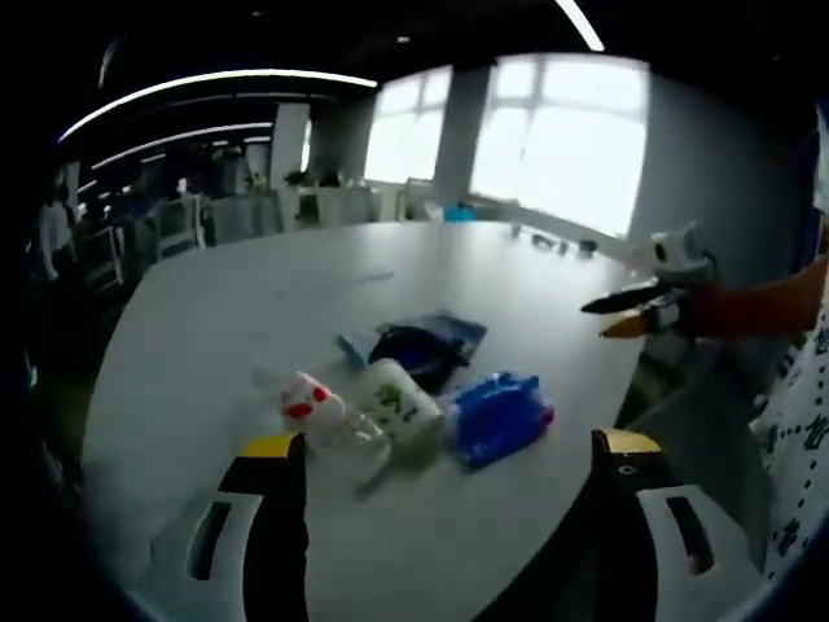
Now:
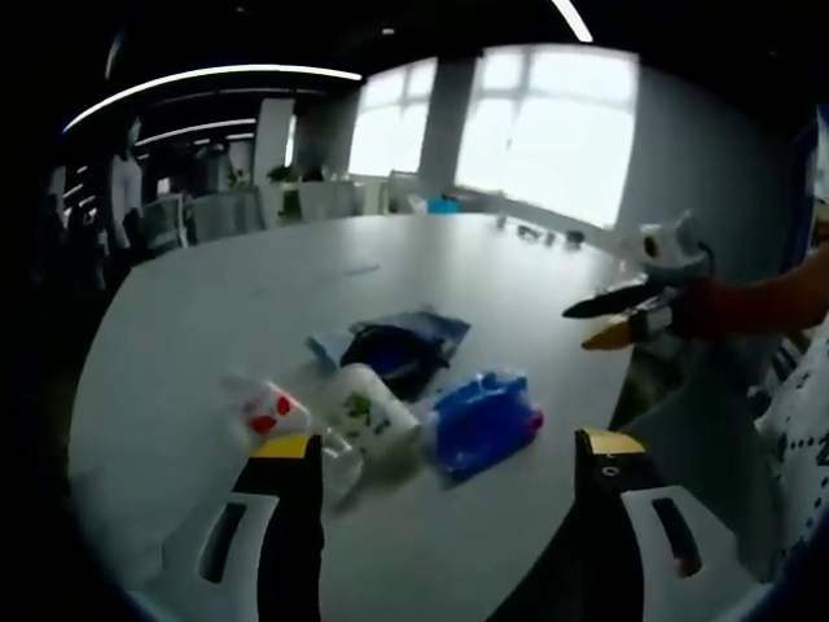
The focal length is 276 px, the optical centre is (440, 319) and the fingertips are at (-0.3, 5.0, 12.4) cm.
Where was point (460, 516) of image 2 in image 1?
[476, 500]
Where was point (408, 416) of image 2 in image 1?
[433, 406]
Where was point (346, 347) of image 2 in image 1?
[373, 346]
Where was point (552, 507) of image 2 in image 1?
[558, 495]
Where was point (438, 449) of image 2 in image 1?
[458, 438]
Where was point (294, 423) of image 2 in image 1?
[329, 410]
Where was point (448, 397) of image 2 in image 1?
[467, 393]
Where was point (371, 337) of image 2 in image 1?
[395, 338]
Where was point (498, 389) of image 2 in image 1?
[513, 385]
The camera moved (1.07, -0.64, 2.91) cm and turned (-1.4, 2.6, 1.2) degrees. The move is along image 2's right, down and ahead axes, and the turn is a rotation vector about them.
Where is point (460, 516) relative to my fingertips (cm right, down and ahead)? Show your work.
Match in image 1: (476, 500)
Lens distortion: too large to triangulate
Depth ≈ 18.9 cm
Right of the camera ≈ 1.7 cm
Down from the camera ≈ 16.6 cm
Offset = (right, down, depth) - fingertips = (1.7, 16.6, 18.9) - (-0.3, 5.0, 12.4) = (2.0, 11.6, 6.5) cm
Between the fingers? no
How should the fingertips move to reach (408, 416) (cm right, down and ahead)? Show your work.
Match in image 1: (433, 406)
Lens distortion: too large to triangulate
Depth ≈ 22.1 cm
Right of the camera ≈ -2.6 cm
Down from the camera ≈ 8.2 cm
Offset = (right, down, depth) - fingertips = (-2.6, 8.2, 22.1) - (-0.3, 5.0, 12.4) = (-2.3, 3.2, 9.7) cm
Between the fingers? no
